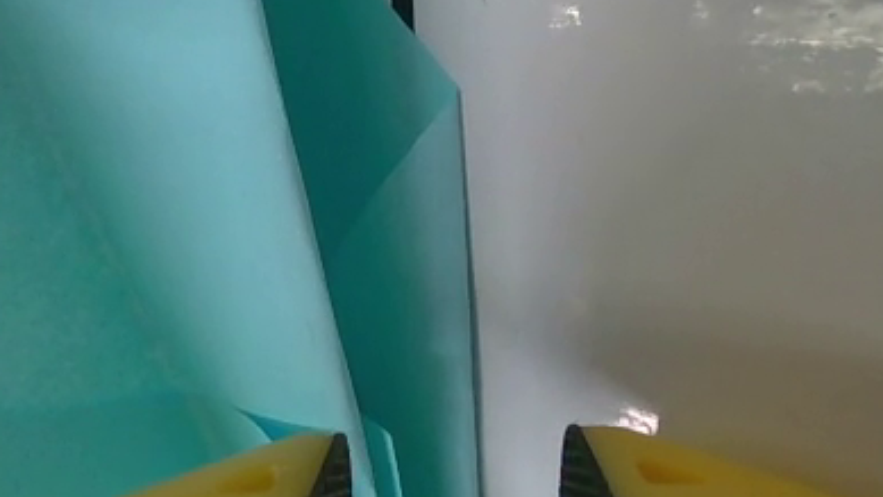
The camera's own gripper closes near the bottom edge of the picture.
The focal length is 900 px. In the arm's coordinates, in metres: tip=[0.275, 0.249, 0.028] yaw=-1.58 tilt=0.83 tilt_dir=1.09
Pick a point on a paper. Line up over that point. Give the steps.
Paper: pixel (87, 203)
Spot straight below the gripper: (562, 421)
Offset right in the picture ≈ -0.071 m
Offset up in the picture ≈ 0.021 m
Picture right, in the arm's axes = (cos(yaw), sin(yaw)) = (cos(-1.58), sin(-1.58)) = (-0.009, -1.000)
Picture up, in the arm's axes = (-sin(yaw), cos(yaw)) = (1.000, -0.009)
Move = offset right × picture right + offset up × picture up = -0.071 × (-0.009, -1.000) + 0.021 × (1.000, -0.009) = (0.022, 0.071) m
New position = tip + move = (0.275, 0.249) + (0.022, 0.071) = (0.297, 0.320) m
Length of the move = √(0.022² + 0.071²) = 0.074 m
Already lined up (within 0.02 m)? 0.074 ≥ 0.02, so no
